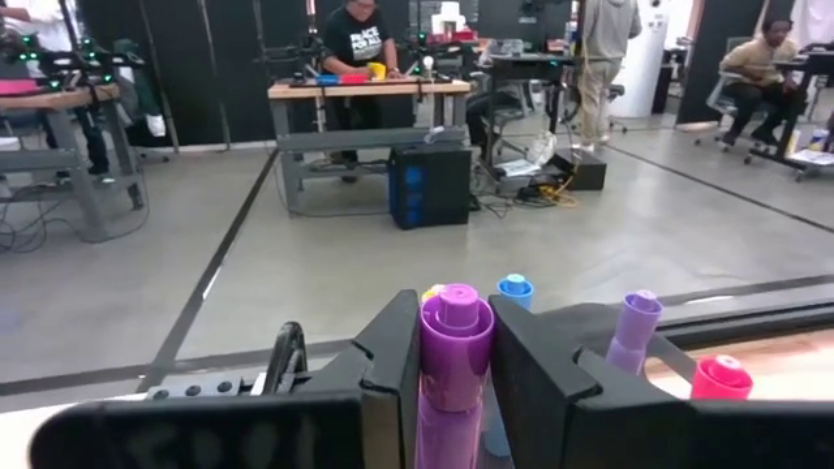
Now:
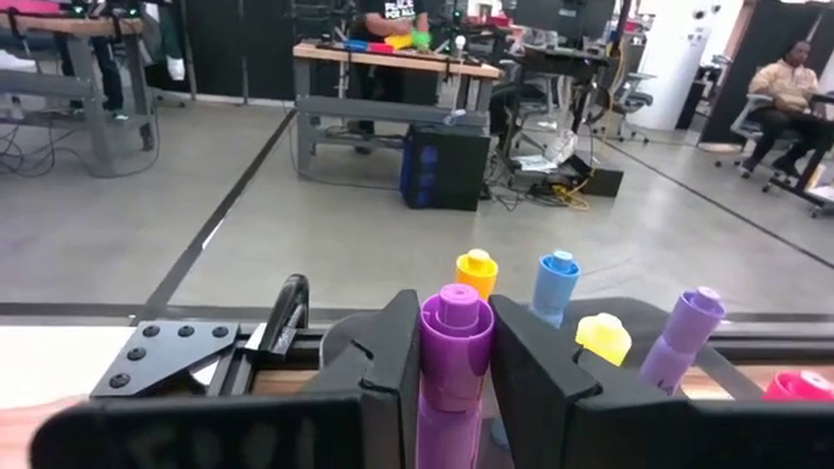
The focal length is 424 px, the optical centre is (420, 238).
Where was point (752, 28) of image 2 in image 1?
[709, 7]
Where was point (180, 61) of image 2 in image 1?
[159, 118]
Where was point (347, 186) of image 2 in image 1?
[338, 217]
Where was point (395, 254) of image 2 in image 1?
[393, 277]
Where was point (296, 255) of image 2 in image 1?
[295, 293]
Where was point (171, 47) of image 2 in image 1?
[148, 105]
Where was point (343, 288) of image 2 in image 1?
[346, 318]
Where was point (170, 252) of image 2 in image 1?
[171, 307]
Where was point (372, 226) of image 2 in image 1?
[367, 252]
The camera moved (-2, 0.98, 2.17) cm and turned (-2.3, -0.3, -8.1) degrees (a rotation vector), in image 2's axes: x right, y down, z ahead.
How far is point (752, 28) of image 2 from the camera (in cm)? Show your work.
Same point in image 1: (709, 7)
Lens distortion: small
Corrected for the turn = (709, 7) rotated by (2.3, 0.3, 8.1) degrees = (750, 28)
Disparity in x = 750 - 752 = -2 px, too small to triangulate
Depth by eye ≈ 458.7 cm
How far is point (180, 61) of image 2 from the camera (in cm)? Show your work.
Same point in image 1: (159, 118)
Lens distortion: small
Corrected for the turn = (159, 118) rotated by (2.3, 0.3, 8.1) degrees = (179, 64)
Disparity in y = 64 - 61 = 3 px, too small to triangulate
Depth by eye ≈ 380.4 cm
